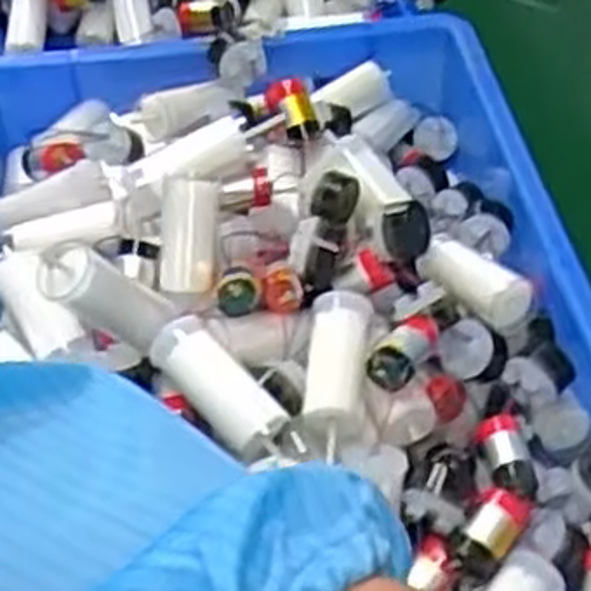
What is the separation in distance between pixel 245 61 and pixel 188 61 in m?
0.057

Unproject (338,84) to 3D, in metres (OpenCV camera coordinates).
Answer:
(0.020, -0.100, 0.558)

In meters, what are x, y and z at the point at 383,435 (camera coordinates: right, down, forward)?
(0.030, 0.047, 0.401)

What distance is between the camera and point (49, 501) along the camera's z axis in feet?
0.993

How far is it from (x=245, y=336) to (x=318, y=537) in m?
0.135

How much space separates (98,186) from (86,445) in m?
0.168

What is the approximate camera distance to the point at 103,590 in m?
0.280

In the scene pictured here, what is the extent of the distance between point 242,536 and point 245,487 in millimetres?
13

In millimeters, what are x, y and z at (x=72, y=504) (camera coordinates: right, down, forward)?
(-56, 52, 302)

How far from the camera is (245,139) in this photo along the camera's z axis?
45.6cm

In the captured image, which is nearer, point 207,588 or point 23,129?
point 207,588

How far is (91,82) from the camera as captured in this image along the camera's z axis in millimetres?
569

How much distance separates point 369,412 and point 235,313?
6.0cm

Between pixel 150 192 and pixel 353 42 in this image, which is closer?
pixel 150 192

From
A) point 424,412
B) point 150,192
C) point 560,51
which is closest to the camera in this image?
point 424,412

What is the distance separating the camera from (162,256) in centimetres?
42.9

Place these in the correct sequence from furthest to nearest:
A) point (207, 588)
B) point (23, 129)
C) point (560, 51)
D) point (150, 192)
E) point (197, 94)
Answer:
point (560, 51)
point (23, 129)
point (197, 94)
point (150, 192)
point (207, 588)

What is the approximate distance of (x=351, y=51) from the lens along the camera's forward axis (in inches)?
22.53

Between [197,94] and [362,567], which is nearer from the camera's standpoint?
[362,567]

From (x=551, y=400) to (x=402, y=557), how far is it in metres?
0.129

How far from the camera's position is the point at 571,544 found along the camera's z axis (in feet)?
1.287

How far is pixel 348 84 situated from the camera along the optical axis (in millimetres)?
558

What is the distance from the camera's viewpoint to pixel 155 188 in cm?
44.5
